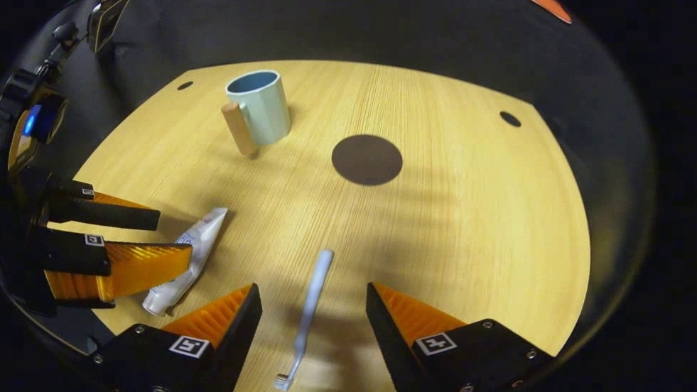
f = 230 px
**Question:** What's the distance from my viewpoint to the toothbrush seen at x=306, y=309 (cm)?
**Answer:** 17.0

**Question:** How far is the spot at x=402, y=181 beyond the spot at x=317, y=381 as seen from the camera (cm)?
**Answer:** 11.8

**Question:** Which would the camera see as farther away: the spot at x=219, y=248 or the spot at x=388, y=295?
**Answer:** spot at x=219, y=248

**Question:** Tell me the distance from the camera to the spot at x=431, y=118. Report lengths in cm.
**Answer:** 31.9

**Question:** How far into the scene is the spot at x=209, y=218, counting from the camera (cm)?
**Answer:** 19.4

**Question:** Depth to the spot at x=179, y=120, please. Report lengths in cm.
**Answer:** 33.0

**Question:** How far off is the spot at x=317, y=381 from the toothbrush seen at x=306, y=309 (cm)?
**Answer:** 8.0

